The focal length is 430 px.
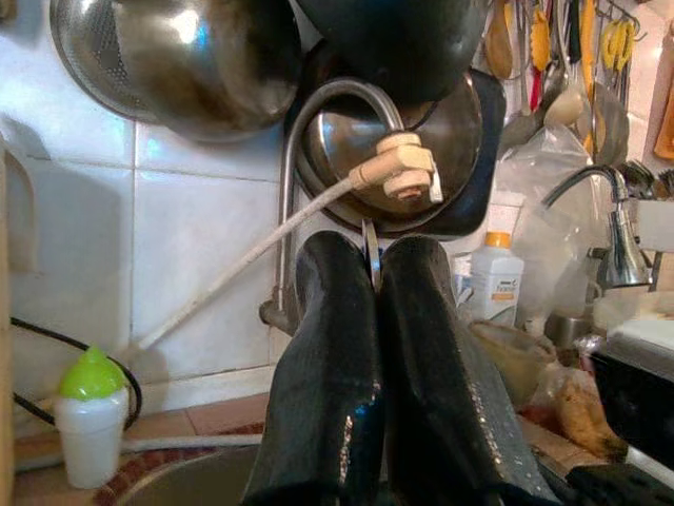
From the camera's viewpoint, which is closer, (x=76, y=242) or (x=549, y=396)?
(x=76, y=242)

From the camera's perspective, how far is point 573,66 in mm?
758

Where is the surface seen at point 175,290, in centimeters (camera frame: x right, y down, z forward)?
(-18.5, 4.2, 47.9)

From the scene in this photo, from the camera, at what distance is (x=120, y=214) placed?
17.34 inches

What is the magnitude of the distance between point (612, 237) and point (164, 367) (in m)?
0.65

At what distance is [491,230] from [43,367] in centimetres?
67.1

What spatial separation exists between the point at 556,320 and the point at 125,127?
2.640ft

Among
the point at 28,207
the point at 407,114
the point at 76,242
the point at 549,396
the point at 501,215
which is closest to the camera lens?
the point at 28,207

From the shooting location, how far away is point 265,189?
1.728 feet

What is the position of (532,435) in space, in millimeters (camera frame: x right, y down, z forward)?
(239, 226, 520)

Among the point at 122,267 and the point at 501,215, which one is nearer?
the point at 122,267

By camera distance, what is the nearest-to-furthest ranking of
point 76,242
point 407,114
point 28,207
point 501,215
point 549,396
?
point 28,207, point 76,242, point 407,114, point 549,396, point 501,215

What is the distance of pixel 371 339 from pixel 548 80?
833mm

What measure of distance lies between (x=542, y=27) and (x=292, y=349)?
836 millimetres

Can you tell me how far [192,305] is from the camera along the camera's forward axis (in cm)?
48.3

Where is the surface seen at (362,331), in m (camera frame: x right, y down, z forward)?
(0.004, 0.012, 0.066)

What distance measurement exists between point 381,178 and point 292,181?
0.14 m

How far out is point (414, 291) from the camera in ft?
0.25

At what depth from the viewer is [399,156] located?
0.38m

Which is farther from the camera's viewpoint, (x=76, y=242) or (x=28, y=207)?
(x=76, y=242)

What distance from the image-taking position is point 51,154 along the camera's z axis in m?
0.40

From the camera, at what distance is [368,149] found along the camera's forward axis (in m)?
0.51

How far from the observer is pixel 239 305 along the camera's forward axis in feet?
1.72
